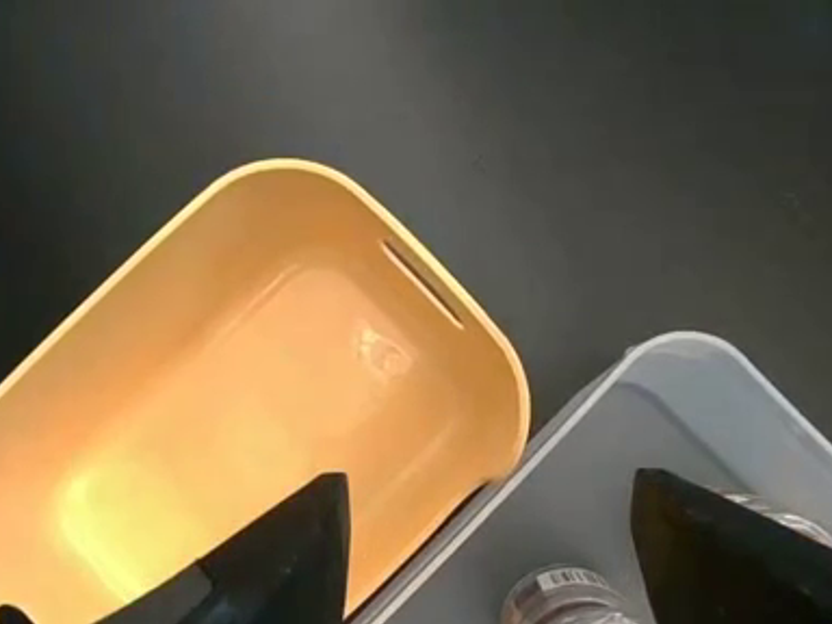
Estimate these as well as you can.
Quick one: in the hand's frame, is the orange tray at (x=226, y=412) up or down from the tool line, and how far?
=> Down 1.4 inches.
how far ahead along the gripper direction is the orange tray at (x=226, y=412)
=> 4.9 inches.
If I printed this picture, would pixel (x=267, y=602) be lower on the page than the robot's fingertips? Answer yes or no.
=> Yes.
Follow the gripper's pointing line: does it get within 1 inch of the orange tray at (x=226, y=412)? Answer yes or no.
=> No.
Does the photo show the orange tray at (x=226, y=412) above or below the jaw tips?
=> Above.
